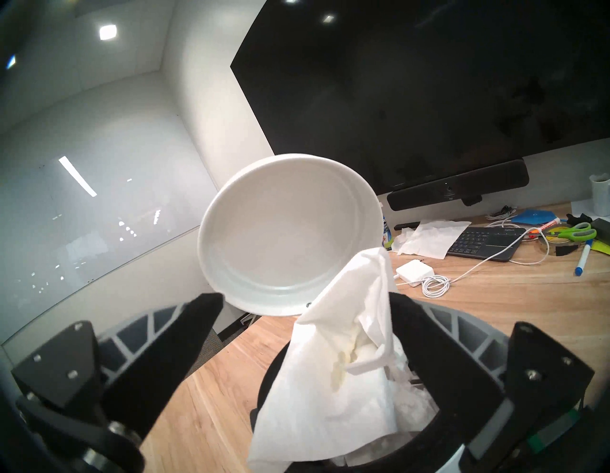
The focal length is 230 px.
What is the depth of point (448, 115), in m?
0.598
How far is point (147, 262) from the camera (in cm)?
205.4
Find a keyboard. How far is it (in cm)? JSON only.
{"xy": [486, 244], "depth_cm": 58.6}
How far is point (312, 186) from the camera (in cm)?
20.2
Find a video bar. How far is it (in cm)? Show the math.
Position in the image: (456, 194)
Opposite edges: (455, 175), (460, 199)
Span in the image = sqrt((460 - 455)^2 + (199 - 175)^2) = 25 px
True span ≈ 7.5 cm
Distance from the camera = focal length * true span / span in the image = 230 * 7.5 / 25 = 69.0 cm
